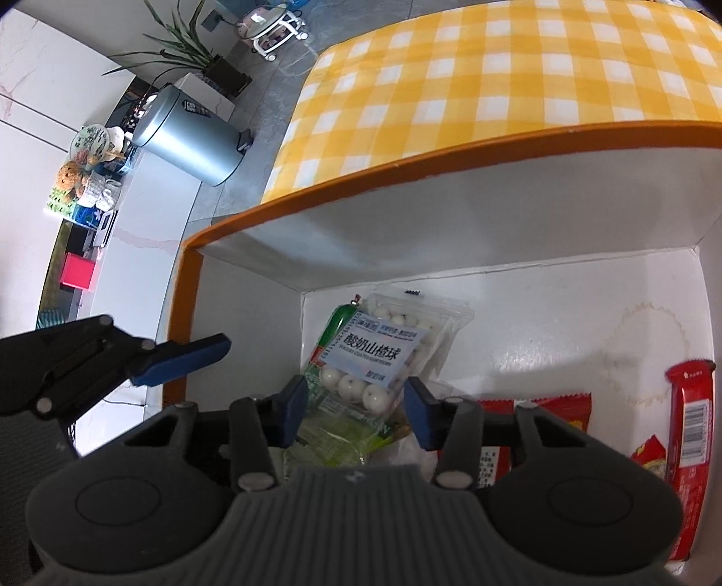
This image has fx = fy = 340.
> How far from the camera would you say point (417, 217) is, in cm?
13.7 cm
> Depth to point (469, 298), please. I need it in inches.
7.7 in
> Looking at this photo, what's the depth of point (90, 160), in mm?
933 mm
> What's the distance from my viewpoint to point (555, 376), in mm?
161 mm
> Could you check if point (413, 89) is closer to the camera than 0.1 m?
No
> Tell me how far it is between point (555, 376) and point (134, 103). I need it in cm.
170.4 cm
